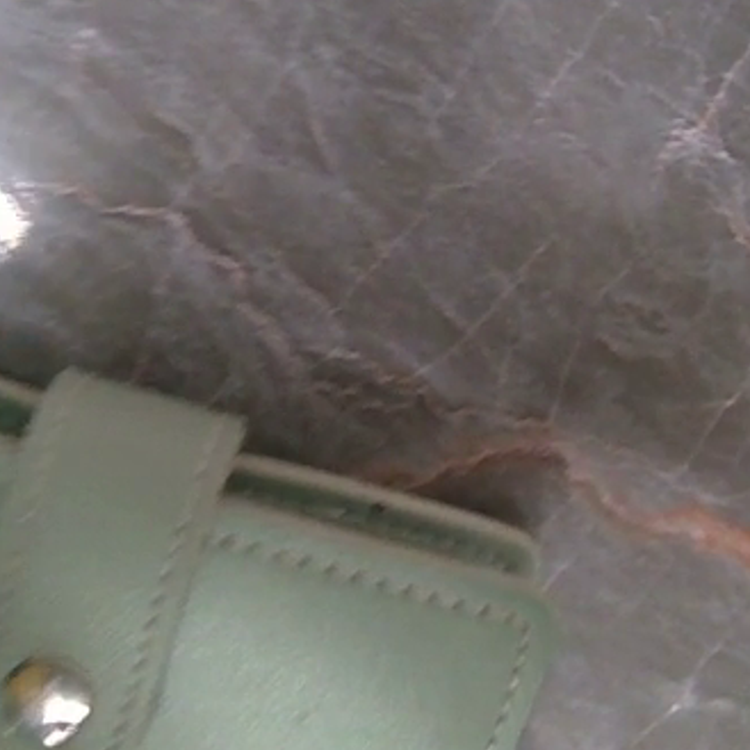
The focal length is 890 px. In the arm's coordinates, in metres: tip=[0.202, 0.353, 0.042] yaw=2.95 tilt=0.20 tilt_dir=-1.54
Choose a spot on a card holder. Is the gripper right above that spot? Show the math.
Card holder: at (313, 659)
Spot straight below the gripper: (351, 572)
Gap right in the picture ~ -0.005 m
Gap up in the picture ~ -0.011 m
Picture right, in the arm's axes = (cos(yaw), sin(yaw)) = (cos(2.95), sin(2.95)) = (-0.982, 0.190)
Picture up, in the arm's axes = (-sin(yaw), cos(yaw)) = (-0.190, -0.982)
Move = gap right * picture right + gap up * picture up = -0.005 * (-0.982, 0.190) + (-0.011) * (-0.190, -0.982) = (0.007, 0.010) m
New position = tip + move = (0.202, 0.353) + (0.007, 0.010) = (0.209, 0.363) m
Distance to move = sqrt(0.007**2 + 0.010**2) = 0.012 m
Lined up (within 0.02 m)? 0.012 < 0.02, so yes
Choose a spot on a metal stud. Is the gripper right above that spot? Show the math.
Metal stud: at (49, 700)
Spot straight below the gripper: (351, 572)
Gap right in the picture ~ -0.035 m
Gap up in the picture ~ -0.014 m
Picture right, in the arm's axes = (cos(yaw), sin(yaw)) = (cos(2.95), sin(2.95)) = (-0.982, 0.190)
Picture up, in the arm's axes = (-sin(yaw), cos(yaw)) = (-0.190, -0.982)
Move = gap right * picture right + gap up * picture up = -0.035 * (-0.982, 0.190) + (-0.014) * (-0.190, -0.982) = (0.037, 0.007) m
New position = tip + move = (0.202, 0.353) + (0.037, 0.007) = (0.239, 0.360) m
Distance to move = sqrt(0.037**2 + 0.007**2) = 0.038 m
Lined up (within 0.02 m)? 0.038 >= 0.02, so no
